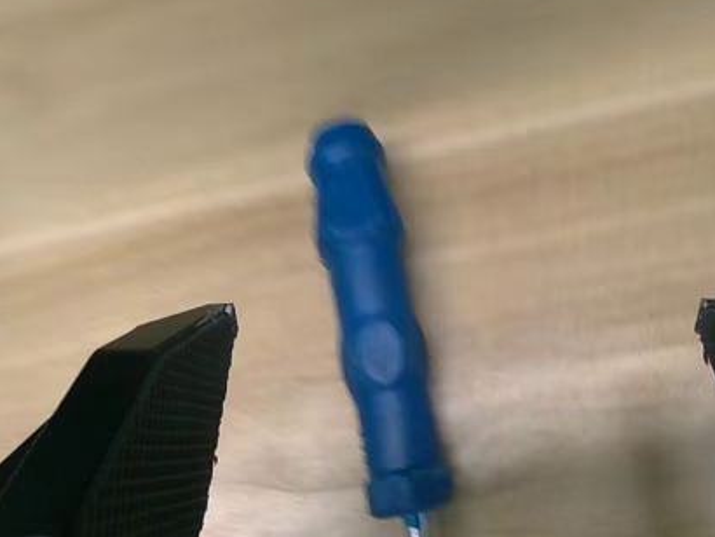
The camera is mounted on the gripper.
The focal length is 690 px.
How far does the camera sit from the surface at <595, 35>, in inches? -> Seen from the camera, the surface at <595, 35> lies at a depth of 6.7 inches.
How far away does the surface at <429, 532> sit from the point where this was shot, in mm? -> The surface at <429, 532> has a depth from the camera of 143 millimetres.
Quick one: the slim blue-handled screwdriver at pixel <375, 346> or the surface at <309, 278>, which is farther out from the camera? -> Out of the surface at <309, 278> and the slim blue-handled screwdriver at pixel <375, 346>, the one further from the camera is the surface at <309, 278>.
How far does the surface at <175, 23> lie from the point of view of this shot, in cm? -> The camera is separated from the surface at <175, 23> by 20.5 centimetres.
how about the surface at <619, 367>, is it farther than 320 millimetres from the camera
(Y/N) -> N
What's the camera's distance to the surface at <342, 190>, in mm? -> In this image, the depth of the surface at <342, 190> is roughly 157 millimetres.
